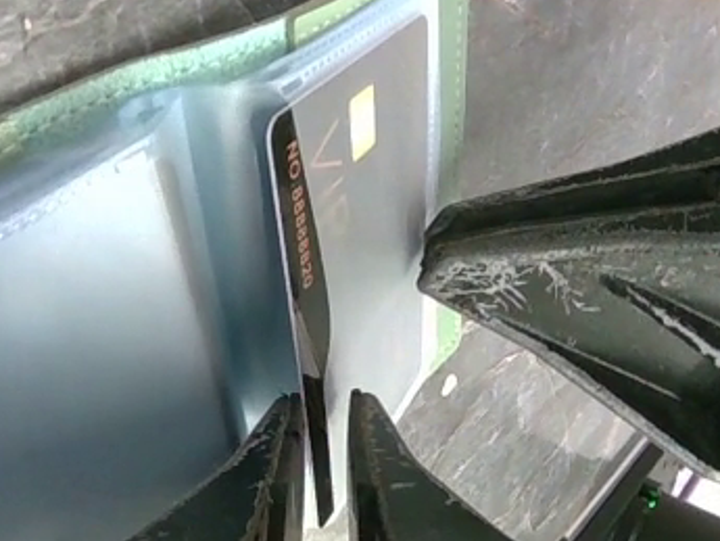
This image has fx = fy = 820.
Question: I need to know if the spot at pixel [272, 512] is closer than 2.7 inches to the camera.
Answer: No.

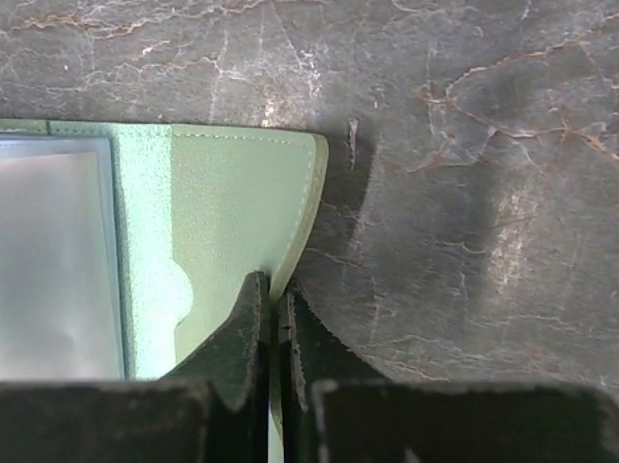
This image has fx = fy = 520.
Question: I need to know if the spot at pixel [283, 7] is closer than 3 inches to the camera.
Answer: No.

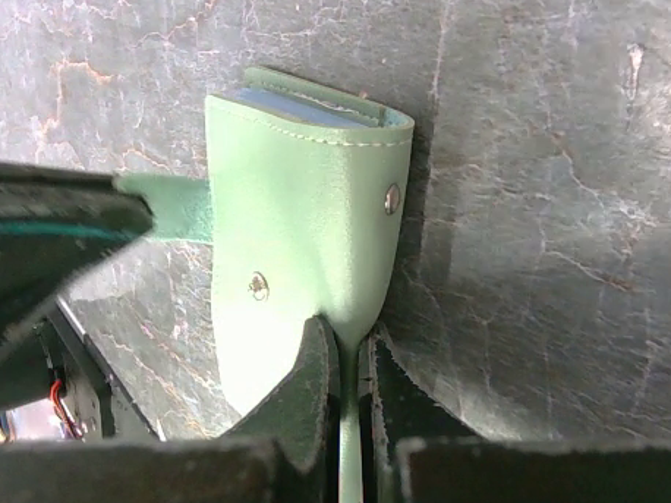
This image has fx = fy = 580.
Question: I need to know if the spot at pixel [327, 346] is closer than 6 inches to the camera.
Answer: Yes.

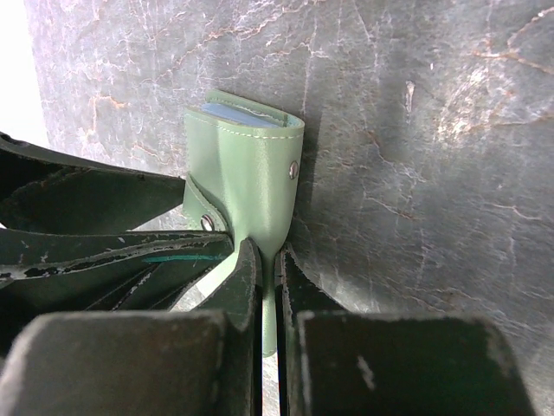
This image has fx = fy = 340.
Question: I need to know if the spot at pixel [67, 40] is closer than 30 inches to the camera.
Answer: Yes.

